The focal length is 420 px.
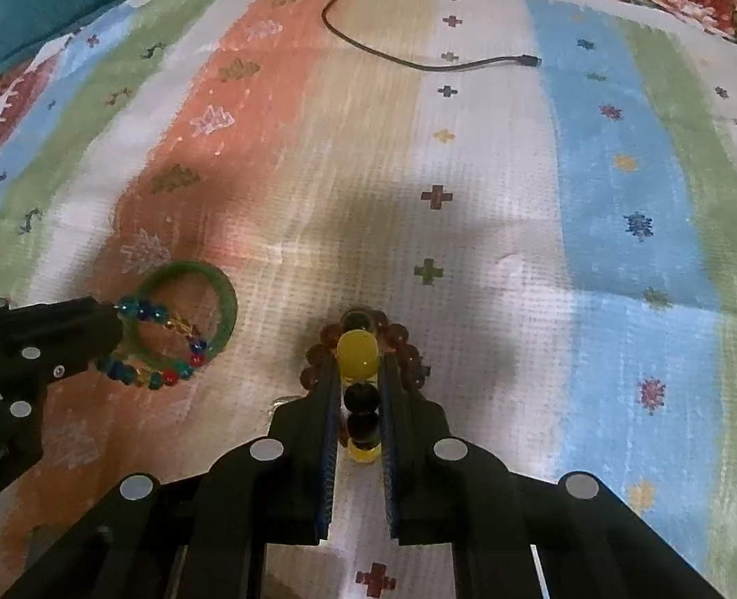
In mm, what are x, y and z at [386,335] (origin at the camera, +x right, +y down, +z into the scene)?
(9, 20, 228)

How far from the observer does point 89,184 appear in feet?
0.95

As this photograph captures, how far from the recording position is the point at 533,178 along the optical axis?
10.42 inches

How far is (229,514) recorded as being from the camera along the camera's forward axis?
0.06 metres

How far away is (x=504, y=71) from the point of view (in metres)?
0.32

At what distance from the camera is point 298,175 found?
0.920 ft

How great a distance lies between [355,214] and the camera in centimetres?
26.3

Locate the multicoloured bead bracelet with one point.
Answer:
[161,349]

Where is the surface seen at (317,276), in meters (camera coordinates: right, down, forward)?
(-0.030, -0.014, 0.248)

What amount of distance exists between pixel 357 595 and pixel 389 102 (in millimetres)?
330

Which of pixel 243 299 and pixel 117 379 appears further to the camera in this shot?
pixel 243 299

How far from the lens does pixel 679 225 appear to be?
24.0 cm

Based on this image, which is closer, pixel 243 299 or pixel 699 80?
pixel 243 299

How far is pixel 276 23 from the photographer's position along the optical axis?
367 mm

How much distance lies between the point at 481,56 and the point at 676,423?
331mm

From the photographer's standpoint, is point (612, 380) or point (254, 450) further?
point (612, 380)

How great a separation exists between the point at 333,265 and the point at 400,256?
40 mm

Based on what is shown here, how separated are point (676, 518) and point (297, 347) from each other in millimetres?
243
